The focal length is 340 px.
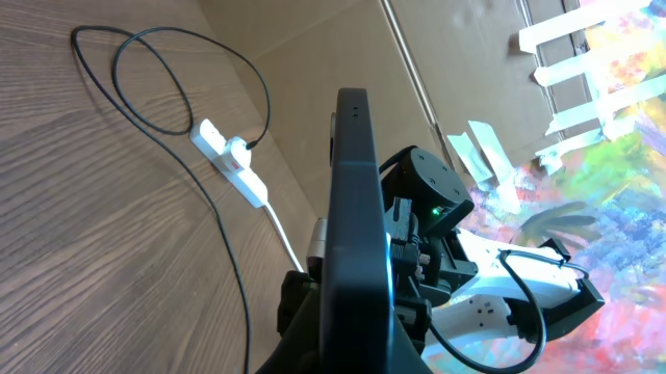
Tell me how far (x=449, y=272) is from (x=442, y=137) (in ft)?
2.312

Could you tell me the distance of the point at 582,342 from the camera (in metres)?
1.156

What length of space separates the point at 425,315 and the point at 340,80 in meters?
0.777

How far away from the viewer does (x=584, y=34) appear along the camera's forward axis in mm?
836

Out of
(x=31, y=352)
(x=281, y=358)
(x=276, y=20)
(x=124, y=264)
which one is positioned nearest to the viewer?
(x=281, y=358)

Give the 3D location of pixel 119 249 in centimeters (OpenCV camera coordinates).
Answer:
(-23.3, 6.7, 36.4)

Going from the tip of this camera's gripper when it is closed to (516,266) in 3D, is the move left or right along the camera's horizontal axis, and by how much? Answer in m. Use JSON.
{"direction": "right", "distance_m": 0.204}

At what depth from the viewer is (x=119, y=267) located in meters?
0.355

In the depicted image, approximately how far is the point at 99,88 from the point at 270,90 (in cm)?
53.0

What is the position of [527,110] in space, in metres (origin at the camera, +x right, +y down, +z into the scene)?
(0.520, -0.209, 0.905)

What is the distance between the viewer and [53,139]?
34.5cm

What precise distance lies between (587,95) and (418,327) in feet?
3.148

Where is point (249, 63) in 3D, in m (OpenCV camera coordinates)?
(-0.228, -0.334, 0.907)

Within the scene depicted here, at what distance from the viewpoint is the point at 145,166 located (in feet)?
1.480

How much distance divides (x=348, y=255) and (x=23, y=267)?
33.8 cm

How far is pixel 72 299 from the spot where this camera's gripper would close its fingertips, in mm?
316

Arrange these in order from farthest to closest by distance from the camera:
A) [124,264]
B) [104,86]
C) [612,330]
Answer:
1. [612,330]
2. [104,86]
3. [124,264]

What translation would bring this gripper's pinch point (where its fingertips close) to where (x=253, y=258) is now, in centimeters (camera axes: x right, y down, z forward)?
(-14.5, 9.3, 51.5)

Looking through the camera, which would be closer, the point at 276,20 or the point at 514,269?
the point at 514,269

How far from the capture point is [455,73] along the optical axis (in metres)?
0.884

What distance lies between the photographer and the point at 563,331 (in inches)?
17.10

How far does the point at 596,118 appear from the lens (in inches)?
35.41

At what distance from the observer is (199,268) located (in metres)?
0.467

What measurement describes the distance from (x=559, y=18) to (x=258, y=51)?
76.3 centimetres

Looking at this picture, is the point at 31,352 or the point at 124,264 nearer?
the point at 31,352

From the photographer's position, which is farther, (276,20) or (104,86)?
(276,20)

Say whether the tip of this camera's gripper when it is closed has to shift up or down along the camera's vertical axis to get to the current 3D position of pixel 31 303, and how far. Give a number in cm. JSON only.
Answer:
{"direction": "down", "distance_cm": 6.0}
